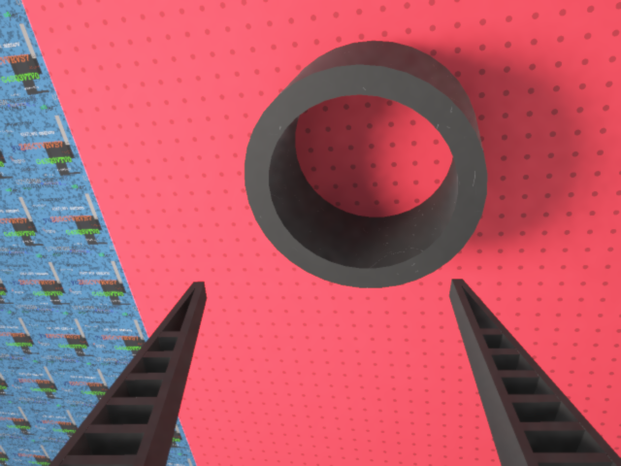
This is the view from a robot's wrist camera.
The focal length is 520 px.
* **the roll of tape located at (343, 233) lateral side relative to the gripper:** Right
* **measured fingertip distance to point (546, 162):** 137 mm
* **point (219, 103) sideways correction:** Left by 50 mm
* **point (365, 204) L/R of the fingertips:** Right
